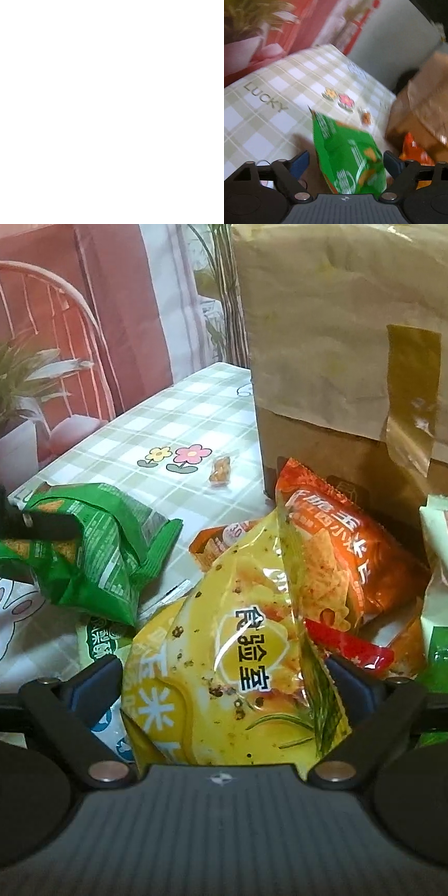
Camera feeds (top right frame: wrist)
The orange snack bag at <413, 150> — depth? 24.1 cm
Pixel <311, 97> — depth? 26.6 cm
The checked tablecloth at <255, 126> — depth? 17.4 cm
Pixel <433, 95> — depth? 21.6 cm
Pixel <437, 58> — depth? 27.5 cm
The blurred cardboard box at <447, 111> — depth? 21.0 cm
